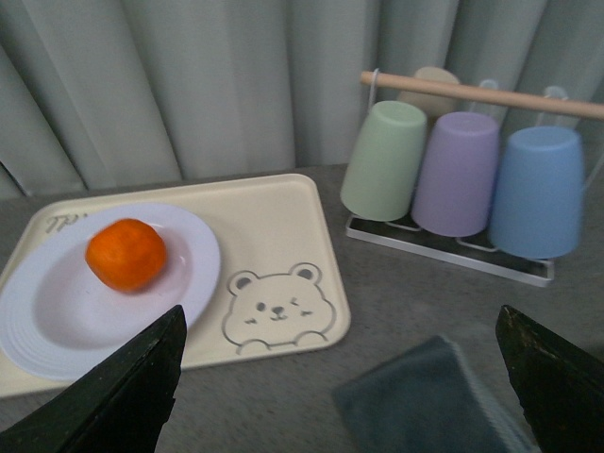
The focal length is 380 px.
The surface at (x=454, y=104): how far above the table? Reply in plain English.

It's 6.0 inches up.

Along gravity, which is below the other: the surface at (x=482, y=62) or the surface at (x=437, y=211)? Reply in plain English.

The surface at (x=437, y=211) is lower.

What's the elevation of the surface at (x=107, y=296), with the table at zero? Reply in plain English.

It's 0.0 inches up.

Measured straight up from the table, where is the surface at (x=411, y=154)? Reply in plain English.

Its height is 5.2 inches.

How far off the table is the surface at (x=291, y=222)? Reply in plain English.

It's 0.0 inches up.

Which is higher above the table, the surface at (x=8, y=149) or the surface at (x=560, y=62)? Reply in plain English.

It's the surface at (x=560, y=62).

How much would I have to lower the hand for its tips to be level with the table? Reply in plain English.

The drop is 9.7 inches.

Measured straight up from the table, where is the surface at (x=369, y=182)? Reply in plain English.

Its height is 3.9 inches.

